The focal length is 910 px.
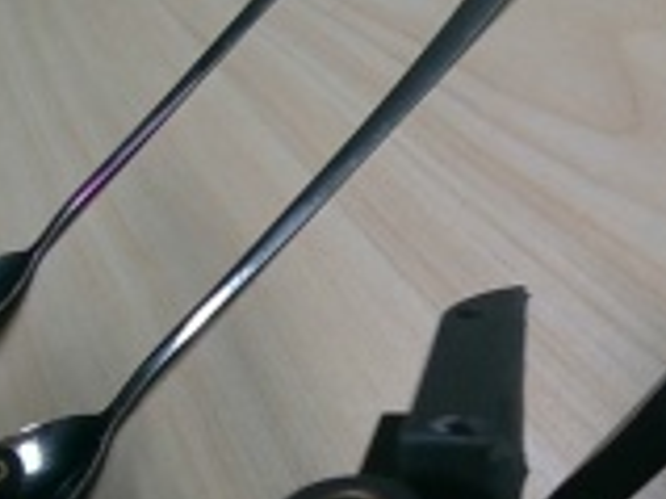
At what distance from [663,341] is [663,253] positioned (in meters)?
0.015

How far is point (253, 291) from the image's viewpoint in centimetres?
20.1

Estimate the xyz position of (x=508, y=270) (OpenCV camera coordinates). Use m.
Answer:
(0.031, 0.004, 0.156)

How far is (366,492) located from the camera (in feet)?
0.232

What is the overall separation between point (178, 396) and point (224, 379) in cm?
1.3

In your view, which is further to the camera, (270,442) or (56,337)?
(56,337)

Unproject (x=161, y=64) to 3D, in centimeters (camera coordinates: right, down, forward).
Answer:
(-4.6, -5.2, 27.7)

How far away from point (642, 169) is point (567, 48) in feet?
0.119

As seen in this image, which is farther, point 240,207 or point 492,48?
point 240,207

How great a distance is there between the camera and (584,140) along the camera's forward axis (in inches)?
6.21

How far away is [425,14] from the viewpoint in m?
0.206

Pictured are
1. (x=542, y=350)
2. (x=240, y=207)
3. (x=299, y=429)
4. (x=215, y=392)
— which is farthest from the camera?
(x=240, y=207)

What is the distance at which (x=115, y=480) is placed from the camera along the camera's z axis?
0.202 m

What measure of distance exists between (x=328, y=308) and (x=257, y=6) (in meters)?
0.106

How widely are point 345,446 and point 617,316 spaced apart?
55 mm

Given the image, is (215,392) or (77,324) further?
(77,324)

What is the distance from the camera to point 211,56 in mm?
258

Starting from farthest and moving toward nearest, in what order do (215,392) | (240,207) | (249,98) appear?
(249,98) → (240,207) → (215,392)

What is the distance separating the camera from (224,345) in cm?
19.9

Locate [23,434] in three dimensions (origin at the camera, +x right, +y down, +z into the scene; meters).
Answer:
(-0.066, 0.041, 0.219)

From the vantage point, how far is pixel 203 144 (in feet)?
0.793

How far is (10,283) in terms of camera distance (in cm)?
26.7

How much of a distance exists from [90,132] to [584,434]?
0.643 feet
